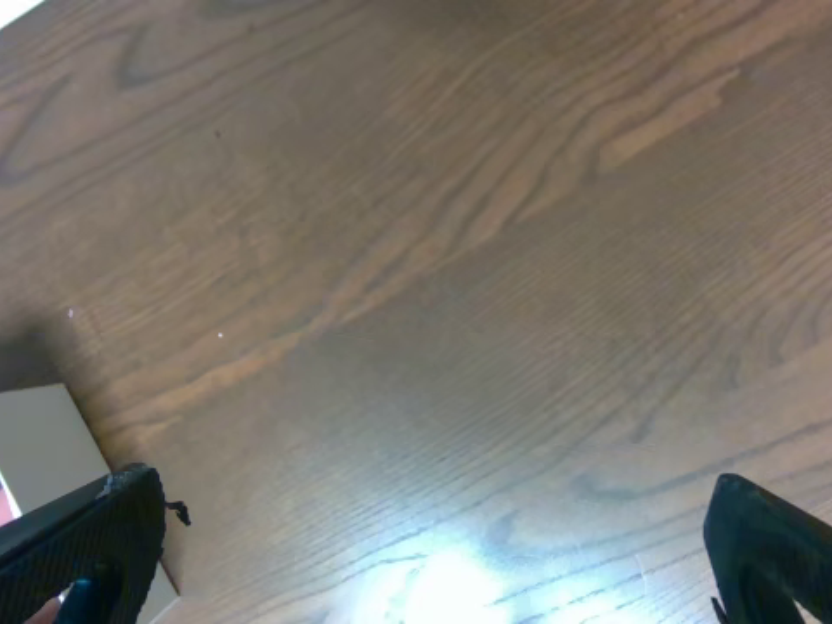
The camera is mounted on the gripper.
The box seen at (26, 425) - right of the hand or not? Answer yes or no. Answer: No.
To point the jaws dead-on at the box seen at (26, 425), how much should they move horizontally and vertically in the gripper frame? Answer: Left 27.7 cm, then down 16.0 cm.
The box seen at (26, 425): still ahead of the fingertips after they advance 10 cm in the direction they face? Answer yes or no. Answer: Yes.
